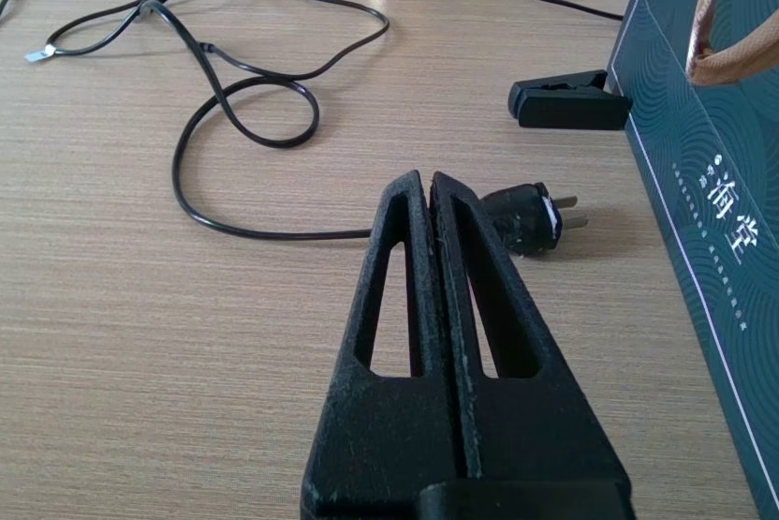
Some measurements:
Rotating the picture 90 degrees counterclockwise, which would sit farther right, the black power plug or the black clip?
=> The black power plug.
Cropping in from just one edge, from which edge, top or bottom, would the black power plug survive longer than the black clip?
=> Top.
